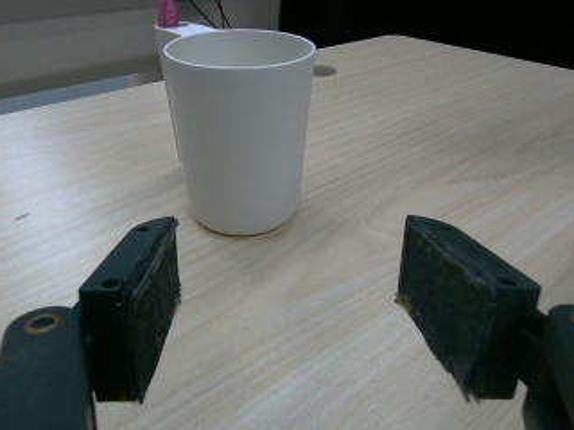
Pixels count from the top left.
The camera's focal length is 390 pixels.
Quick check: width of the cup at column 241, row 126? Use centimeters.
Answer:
Maybe 7.0 centimeters.
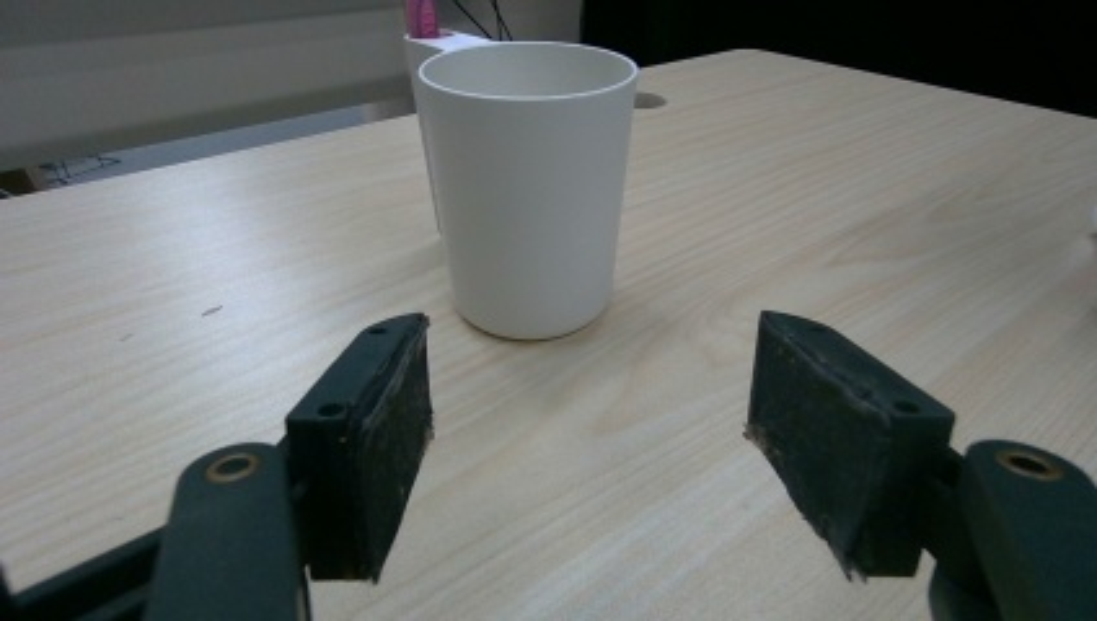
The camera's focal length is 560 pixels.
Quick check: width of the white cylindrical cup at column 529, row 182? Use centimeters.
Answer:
Maybe 7.0 centimeters.
